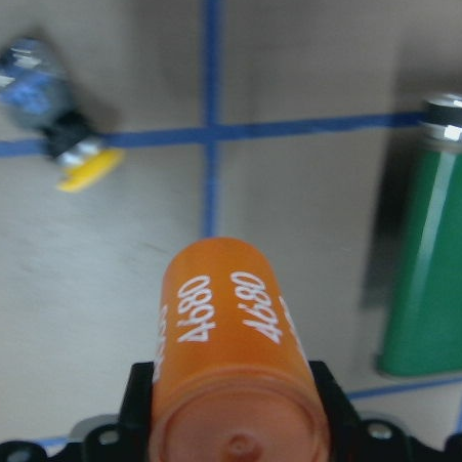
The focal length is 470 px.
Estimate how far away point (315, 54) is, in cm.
28.6
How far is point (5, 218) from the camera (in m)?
0.295
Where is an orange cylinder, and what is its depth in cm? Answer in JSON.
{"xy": [236, 400], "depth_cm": 11.5}
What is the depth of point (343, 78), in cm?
29.4
